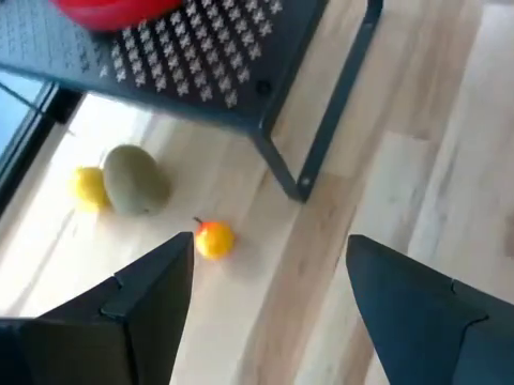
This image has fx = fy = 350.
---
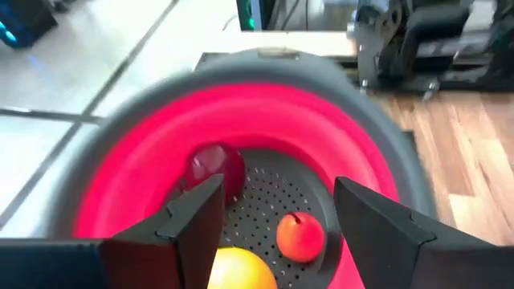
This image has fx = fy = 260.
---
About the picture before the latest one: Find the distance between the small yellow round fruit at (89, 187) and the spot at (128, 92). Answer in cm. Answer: 14.8 cm
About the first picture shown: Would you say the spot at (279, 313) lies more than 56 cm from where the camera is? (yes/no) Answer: No
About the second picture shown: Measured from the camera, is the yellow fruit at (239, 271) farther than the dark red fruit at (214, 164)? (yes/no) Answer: No
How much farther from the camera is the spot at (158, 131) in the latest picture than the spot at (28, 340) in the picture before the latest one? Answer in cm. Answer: 15.9 cm
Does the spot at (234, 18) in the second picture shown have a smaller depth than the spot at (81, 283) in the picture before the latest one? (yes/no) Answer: No
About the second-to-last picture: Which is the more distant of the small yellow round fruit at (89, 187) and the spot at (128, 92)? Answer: The small yellow round fruit at (89, 187)
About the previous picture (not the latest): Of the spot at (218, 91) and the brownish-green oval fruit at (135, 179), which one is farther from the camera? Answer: The brownish-green oval fruit at (135, 179)
